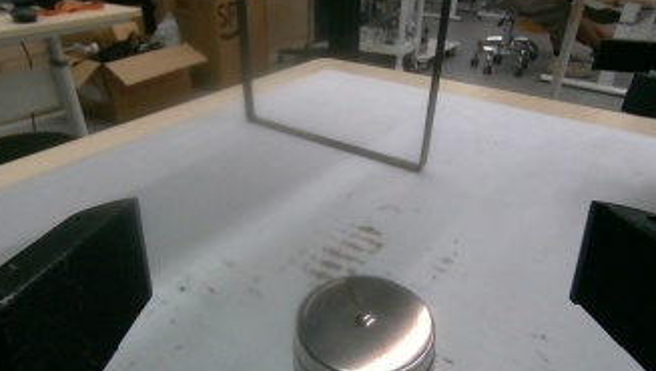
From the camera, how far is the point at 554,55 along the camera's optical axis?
3.244 m

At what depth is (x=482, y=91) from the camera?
0.615m

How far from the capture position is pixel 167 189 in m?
0.338

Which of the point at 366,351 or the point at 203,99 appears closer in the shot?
the point at 366,351

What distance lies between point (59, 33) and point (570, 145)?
122.7 centimetres

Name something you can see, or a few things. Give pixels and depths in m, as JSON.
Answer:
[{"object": "canister", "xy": [366, 357], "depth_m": 0.113}]

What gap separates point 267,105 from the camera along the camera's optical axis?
1.657 feet

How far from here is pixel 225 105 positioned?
50.3cm

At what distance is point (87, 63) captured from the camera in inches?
79.49

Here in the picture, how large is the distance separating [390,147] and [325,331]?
0.308m

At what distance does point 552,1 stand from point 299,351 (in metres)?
2.951

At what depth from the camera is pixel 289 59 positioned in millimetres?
3112

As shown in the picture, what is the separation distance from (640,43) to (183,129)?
39.8cm

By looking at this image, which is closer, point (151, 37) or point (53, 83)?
point (53, 83)

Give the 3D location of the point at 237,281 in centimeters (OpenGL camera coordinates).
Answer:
(-5.3, -5.6, -25.0)

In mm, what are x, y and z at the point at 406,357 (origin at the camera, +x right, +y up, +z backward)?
(21, -46, -114)

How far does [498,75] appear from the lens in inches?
114.60

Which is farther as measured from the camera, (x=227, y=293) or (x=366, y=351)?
(x=227, y=293)
